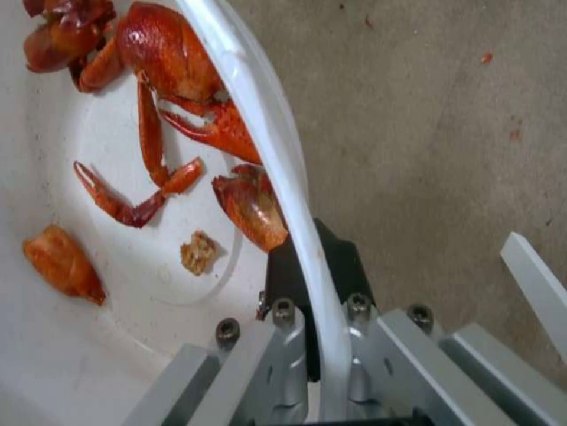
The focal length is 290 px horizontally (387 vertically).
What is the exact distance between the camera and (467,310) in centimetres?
75.7

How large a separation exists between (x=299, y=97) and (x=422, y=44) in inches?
11.81

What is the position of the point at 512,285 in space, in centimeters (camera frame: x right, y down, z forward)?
(56.3, 12.3, 69.6)

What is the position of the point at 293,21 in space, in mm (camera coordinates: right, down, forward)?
(30, -365, 714)

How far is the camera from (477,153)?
2.169 ft

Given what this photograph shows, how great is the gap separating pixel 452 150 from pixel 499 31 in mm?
200

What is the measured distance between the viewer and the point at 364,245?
2.612 feet

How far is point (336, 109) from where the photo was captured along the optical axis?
28.93 inches

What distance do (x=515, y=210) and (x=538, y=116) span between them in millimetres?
160

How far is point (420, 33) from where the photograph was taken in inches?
25.21

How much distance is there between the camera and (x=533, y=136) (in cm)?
62.3

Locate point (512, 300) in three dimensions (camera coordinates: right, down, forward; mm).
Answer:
(573, 155, 711)

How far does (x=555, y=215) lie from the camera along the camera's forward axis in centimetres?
64.7

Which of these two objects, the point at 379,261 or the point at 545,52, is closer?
the point at 545,52

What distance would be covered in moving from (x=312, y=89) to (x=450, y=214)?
0.417 m

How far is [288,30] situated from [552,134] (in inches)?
24.21

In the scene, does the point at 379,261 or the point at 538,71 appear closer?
the point at 538,71

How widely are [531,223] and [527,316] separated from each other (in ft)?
0.593

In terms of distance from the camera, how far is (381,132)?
71.5cm

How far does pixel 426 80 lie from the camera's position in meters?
0.658
